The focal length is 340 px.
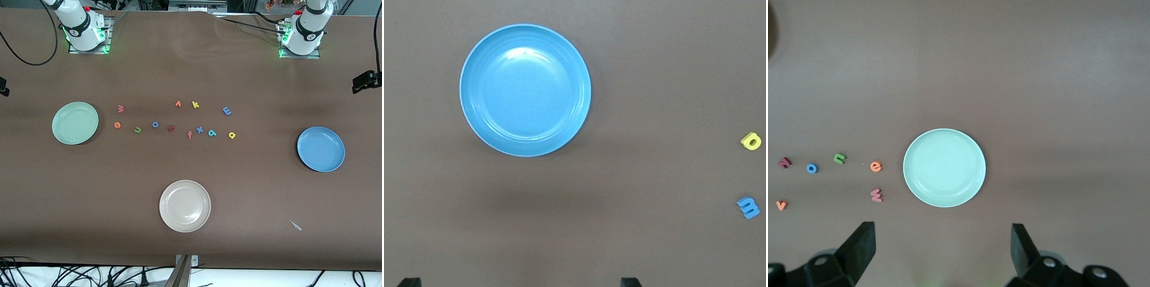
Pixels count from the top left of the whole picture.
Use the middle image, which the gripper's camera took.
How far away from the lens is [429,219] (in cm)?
56.4

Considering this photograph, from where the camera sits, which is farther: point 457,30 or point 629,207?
point 629,207

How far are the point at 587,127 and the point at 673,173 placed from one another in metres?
0.164

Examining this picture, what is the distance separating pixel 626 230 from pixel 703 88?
26.6cm

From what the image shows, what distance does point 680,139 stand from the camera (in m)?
0.561

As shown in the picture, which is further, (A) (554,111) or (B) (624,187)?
(B) (624,187)

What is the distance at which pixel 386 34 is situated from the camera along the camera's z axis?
1.615 feet

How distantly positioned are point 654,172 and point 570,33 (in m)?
0.259

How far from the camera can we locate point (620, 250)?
1.973 ft

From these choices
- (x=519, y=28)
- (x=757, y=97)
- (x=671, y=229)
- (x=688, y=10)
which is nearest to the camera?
(x=519, y=28)

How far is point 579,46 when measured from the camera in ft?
1.696

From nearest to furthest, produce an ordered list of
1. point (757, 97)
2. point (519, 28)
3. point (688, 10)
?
point (519, 28) < point (688, 10) < point (757, 97)

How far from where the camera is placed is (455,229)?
22.50 inches

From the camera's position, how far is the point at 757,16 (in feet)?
1.724

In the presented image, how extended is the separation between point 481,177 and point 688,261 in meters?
0.395

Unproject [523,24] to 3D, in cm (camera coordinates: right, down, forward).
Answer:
(-7.3, -16.9, 47.8)

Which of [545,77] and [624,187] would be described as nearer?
[545,77]

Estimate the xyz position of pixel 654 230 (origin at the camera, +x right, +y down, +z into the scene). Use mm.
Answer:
(137, 153, 596)

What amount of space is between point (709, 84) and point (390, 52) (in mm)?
495

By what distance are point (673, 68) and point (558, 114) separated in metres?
0.189

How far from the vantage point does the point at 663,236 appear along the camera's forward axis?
60.0cm

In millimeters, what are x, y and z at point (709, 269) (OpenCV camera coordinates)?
(242, 227, 621)

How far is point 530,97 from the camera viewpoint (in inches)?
20.58
